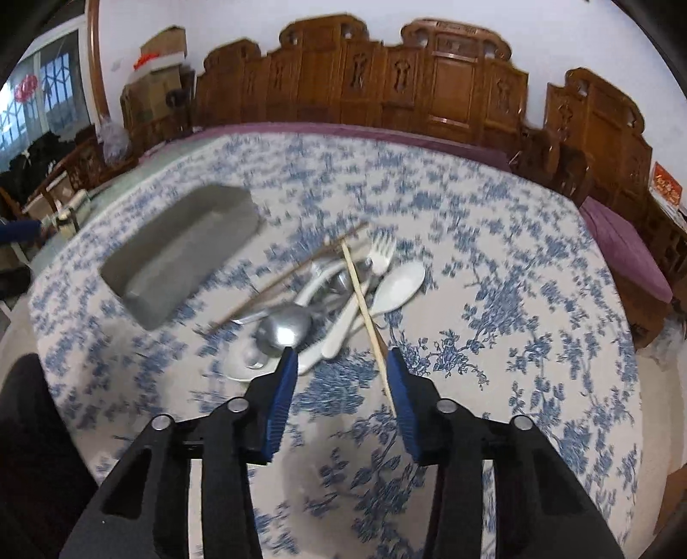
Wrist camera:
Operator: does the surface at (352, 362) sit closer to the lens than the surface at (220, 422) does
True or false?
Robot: false
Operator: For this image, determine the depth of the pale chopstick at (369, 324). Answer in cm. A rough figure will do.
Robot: 23 cm
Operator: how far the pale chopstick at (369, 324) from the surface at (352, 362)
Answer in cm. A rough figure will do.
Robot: 4 cm
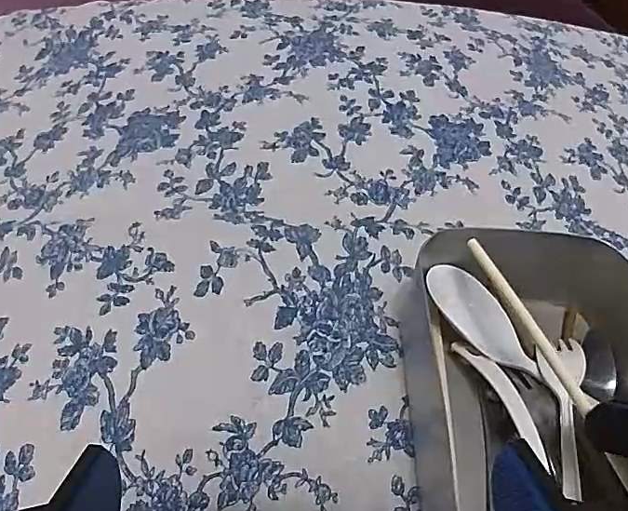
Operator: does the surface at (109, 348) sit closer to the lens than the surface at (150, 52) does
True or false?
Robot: true
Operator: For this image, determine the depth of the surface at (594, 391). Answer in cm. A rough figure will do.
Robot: 27 cm
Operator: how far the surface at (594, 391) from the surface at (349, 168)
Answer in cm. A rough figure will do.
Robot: 21 cm
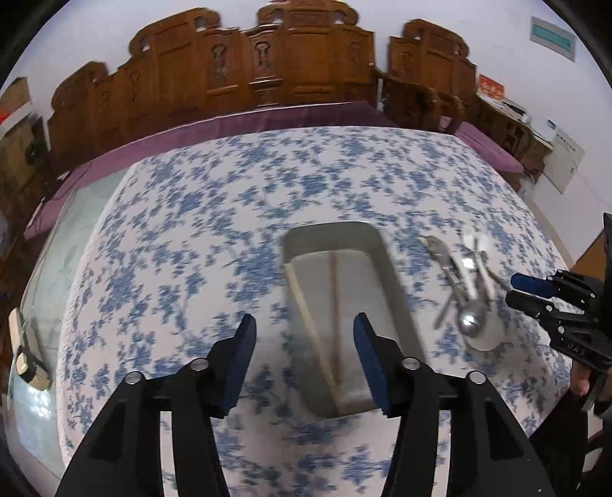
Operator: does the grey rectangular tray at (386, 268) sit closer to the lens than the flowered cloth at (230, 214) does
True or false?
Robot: true
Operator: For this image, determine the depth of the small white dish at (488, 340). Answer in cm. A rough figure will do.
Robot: 24 cm
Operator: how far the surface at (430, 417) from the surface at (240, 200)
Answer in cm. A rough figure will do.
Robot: 40 cm
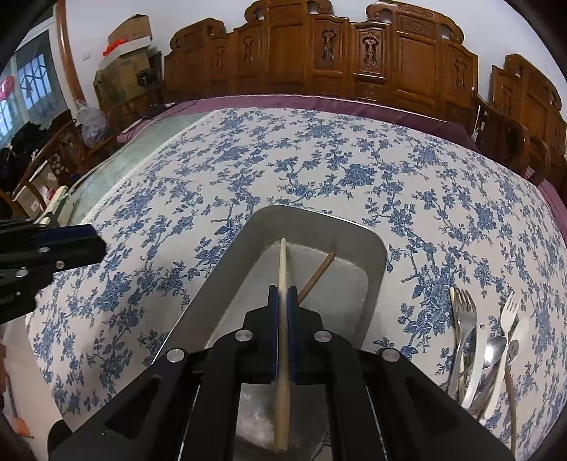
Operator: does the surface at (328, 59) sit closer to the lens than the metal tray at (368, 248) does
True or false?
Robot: false
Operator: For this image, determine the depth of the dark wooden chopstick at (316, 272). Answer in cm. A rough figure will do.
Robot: 21 cm
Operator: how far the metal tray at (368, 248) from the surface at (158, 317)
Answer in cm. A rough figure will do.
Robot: 22 cm
